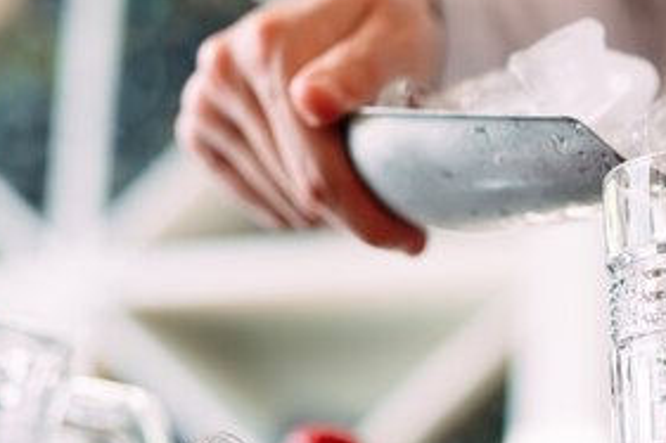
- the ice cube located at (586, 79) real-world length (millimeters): 39
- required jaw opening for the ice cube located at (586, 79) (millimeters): 26
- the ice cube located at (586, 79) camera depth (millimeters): 782
